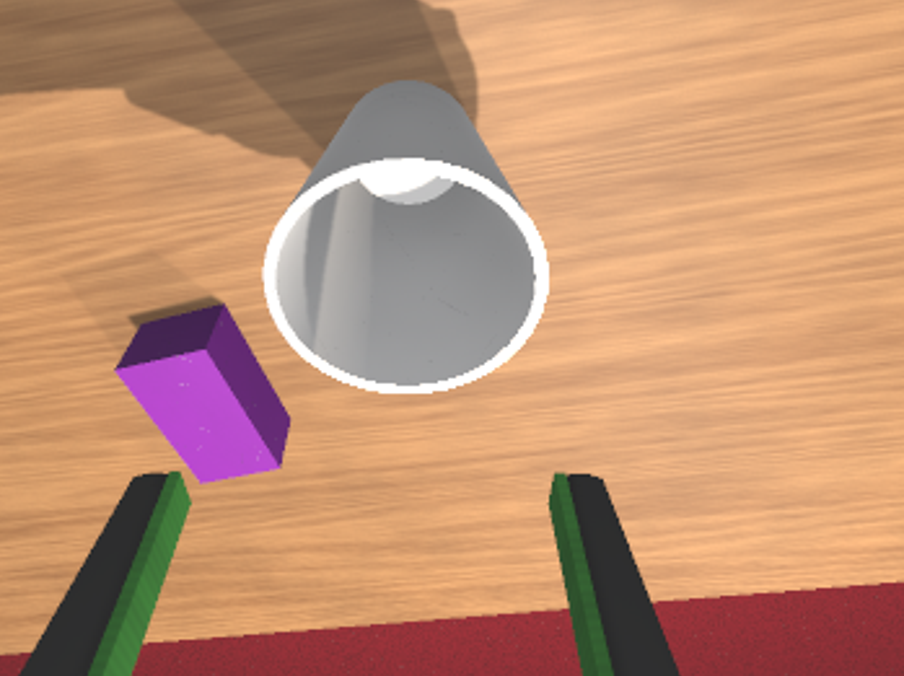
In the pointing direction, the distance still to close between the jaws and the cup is 10.4 centimeters.
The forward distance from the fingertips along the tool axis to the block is 10.4 centimeters.
